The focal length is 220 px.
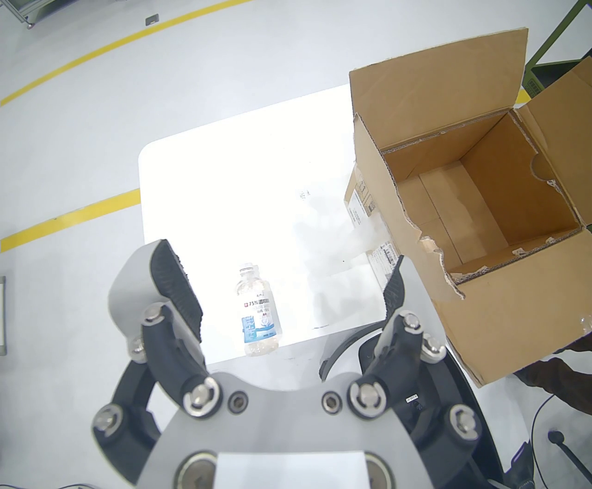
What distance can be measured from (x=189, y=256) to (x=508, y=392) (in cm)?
95.4

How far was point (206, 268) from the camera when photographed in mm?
471

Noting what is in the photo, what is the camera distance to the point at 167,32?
675mm

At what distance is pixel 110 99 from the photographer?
0.63 meters

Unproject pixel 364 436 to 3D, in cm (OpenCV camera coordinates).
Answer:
(1.9, 4.8, 5.3)

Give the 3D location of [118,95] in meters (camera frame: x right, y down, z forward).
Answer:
(-0.518, -0.464, 0.632)

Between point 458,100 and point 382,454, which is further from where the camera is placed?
point 458,100

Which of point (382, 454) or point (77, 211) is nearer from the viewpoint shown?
point (382, 454)

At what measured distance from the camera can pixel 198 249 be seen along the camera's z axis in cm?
47.9

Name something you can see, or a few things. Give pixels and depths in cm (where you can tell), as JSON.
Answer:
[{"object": "clear bottle", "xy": [259, 315]}, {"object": "white table", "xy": [222, 176], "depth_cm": 50.0}]

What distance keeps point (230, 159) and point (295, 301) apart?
13.83 inches

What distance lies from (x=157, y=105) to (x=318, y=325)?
724 mm

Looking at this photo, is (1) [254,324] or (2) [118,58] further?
(2) [118,58]

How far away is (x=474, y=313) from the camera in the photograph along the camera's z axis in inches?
9.86

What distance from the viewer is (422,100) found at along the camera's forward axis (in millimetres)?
300

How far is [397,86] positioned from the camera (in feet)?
0.93

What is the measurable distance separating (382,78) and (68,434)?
3.083ft

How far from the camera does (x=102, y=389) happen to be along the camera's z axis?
0.47 metres
